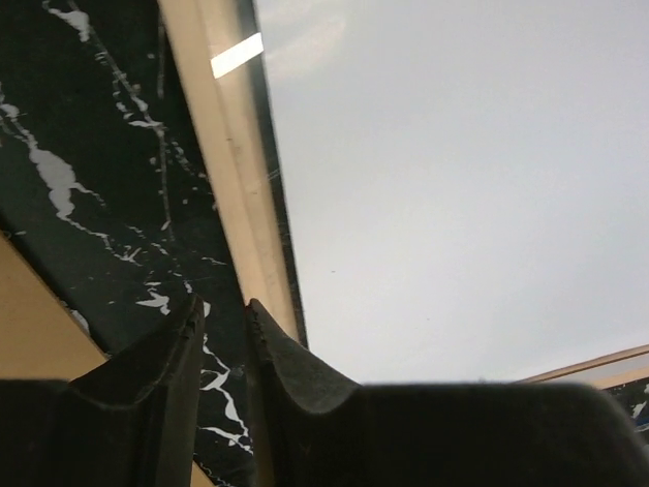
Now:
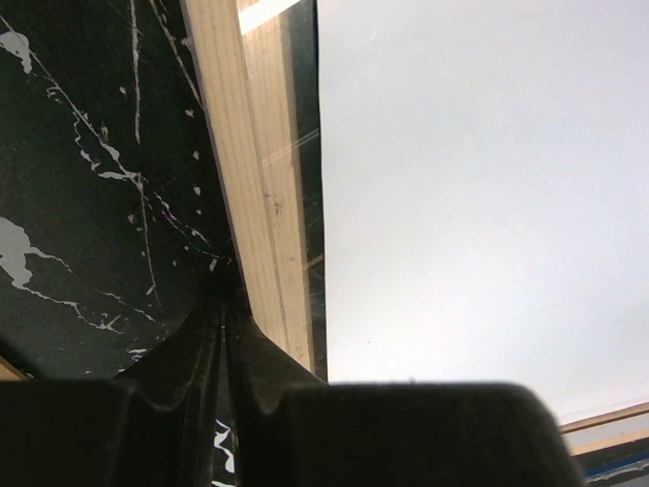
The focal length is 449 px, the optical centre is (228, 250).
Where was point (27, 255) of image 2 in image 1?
[71, 190]
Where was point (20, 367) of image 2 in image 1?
[58, 294]
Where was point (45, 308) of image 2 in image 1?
[82, 238]
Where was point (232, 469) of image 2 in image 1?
[236, 418]
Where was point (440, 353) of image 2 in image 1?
[410, 299]
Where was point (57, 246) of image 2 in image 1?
[95, 183]
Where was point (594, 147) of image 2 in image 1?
[518, 112]
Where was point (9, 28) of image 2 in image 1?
[76, 8]
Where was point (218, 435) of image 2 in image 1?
[215, 376]
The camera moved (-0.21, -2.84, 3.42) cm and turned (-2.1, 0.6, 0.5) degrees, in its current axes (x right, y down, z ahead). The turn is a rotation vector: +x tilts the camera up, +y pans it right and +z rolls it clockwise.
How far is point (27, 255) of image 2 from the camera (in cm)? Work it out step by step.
Match in image 1: (71, 190)
Lens distortion: small
Corrected for the turn = (71, 190) rotated by (2.1, -0.6, -0.5) degrees = (64, 174)
Parallax in y = 174 − 255 = -81 px
Pixels from centre = 174 − 250 = -76 px
Depth = (focal length × move down − pixels from centre × move ahead) / parallax = (449 × (-2.84) − (-76) × 3.42) / (-81) = (-1275.16 − (-259.92)) / (-81) = -1015.24 / (-81) = 12.5 cm
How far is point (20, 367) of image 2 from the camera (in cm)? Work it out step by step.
Match in image 1: (58, 294)
Lens distortion: small
Corrected for the turn = (58, 294) rotated by (2.1, -0.6, -0.5) degrees = (53, 279)
Parallax in y = 279 − 367 = -88 px
Pixels from centre = 279 − 250 = 29 px
Depth = (focal length × move down − pixels from centre × move ahead) / parallax = (449 × (-2.84) − 29 × 3.42) / (-88) = (-1275.16 − 99.18) / (-88) = -1374.34 / (-88) = 15.6 cm
